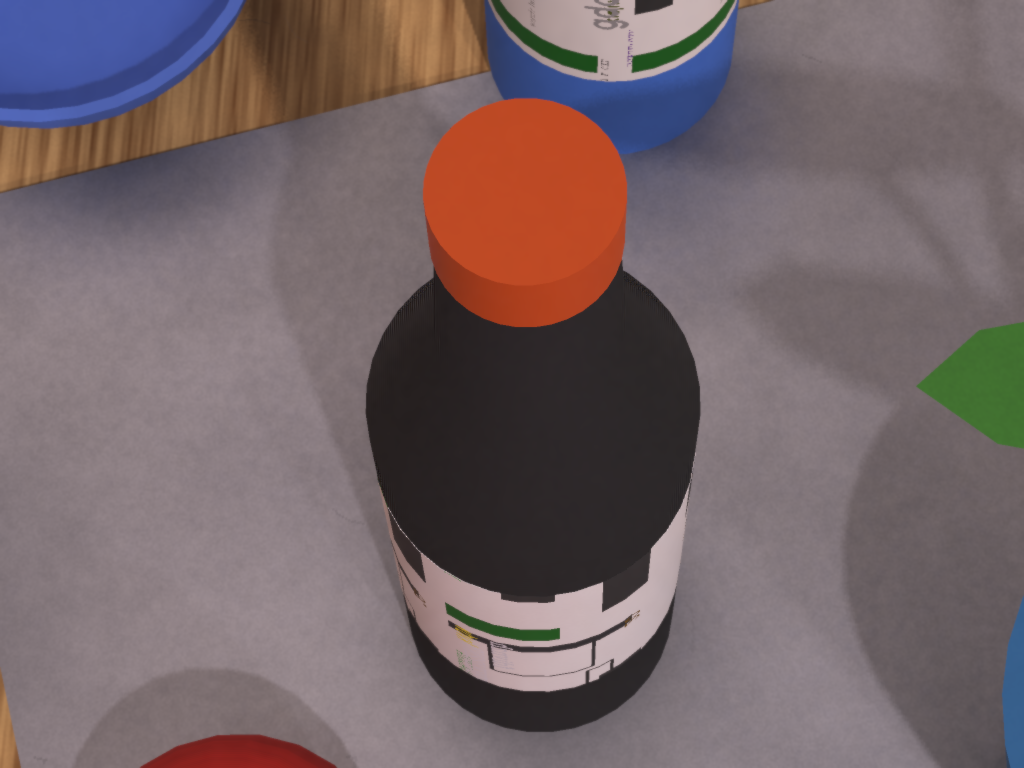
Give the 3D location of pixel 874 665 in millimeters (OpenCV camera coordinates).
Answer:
(81, 63, 610)

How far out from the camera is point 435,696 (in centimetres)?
61.0

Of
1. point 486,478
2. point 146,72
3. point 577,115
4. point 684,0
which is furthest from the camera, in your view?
point 146,72

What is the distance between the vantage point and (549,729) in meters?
0.604

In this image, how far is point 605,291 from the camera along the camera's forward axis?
1.362 feet

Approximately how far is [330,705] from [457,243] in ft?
0.769

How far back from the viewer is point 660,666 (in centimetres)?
61.1

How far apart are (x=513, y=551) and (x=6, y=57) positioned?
251mm

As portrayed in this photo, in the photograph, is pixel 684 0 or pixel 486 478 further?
pixel 684 0

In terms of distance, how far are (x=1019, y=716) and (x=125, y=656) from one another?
212 millimetres

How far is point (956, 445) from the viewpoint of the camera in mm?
627

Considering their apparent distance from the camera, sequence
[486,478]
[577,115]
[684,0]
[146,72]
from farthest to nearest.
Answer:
[146,72], [684,0], [486,478], [577,115]

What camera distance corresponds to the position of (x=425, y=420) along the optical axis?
0.461 metres

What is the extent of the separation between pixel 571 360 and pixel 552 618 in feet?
0.321

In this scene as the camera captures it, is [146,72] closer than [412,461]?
No

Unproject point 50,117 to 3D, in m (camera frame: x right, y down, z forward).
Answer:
(-0.106, -0.061, 0.626)

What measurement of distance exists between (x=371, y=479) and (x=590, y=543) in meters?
0.159

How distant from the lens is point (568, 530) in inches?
18.52

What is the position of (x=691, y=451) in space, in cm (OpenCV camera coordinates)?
(3.2, 1.2, 48.2)

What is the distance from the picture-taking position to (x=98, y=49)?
2.179 feet

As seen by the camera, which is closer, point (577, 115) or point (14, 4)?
point (577, 115)

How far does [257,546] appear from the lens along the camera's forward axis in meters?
0.622

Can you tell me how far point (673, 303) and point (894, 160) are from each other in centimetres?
6.5
